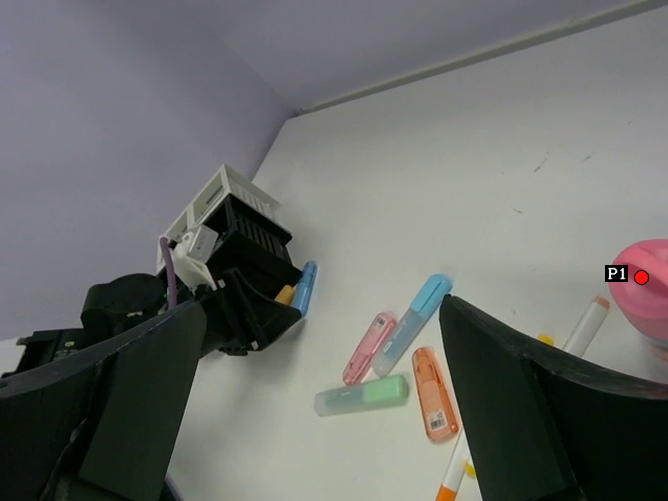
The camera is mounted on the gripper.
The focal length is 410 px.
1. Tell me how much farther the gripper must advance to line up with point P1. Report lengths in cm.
3.1 centimetres.
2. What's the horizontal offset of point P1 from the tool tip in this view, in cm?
14.7 centimetres right.
